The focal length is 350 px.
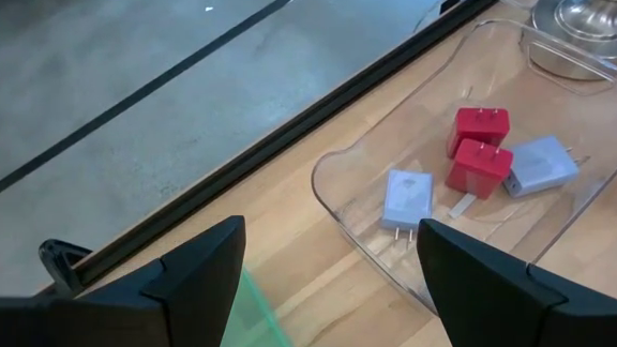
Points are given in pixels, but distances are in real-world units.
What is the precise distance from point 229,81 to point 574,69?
1.449 meters

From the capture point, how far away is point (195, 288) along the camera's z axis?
6.9 cm

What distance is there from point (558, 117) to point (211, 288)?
445 mm

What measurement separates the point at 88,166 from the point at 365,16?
1491 mm

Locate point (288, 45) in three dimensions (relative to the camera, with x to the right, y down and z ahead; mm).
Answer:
(-98, -625, 1684)

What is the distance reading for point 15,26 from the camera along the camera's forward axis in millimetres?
2141

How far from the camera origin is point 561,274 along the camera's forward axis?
0.324 m

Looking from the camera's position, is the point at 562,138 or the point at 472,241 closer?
the point at 472,241

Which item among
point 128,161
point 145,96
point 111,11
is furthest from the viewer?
point 111,11

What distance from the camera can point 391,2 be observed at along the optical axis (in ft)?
5.599

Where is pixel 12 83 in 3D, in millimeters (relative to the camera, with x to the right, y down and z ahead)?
(-1693, -517, 1902)

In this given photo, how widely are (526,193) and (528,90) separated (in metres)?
0.138

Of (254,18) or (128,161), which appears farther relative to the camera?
(254,18)

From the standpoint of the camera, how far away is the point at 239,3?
188.4 centimetres

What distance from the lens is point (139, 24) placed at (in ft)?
6.382

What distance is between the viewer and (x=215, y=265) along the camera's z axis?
8.0 cm

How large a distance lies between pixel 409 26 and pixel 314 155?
1.449 metres

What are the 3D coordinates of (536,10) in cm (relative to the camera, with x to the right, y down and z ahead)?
(27.6, -19.8, 42.4)

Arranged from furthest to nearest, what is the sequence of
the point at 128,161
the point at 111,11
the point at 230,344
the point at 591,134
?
the point at 111,11, the point at 128,161, the point at 591,134, the point at 230,344

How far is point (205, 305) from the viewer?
0.075 metres

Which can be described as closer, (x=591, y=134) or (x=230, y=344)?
(x=230, y=344)

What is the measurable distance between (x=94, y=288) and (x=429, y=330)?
1.170ft

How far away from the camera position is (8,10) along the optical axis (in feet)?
7.332
